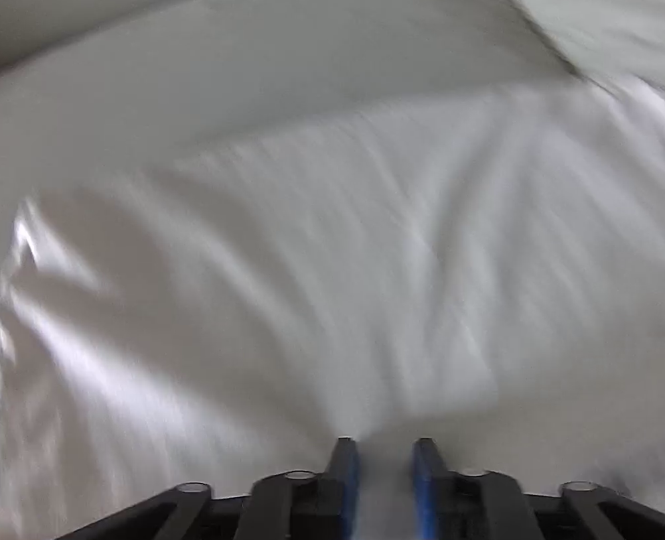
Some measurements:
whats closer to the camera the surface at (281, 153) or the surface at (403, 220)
The surface at (403, 220).
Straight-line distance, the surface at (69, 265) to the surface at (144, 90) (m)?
0.167 m.
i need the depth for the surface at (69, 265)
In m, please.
0.228 m.
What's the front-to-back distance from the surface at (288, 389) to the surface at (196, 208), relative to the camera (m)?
0.069 m.
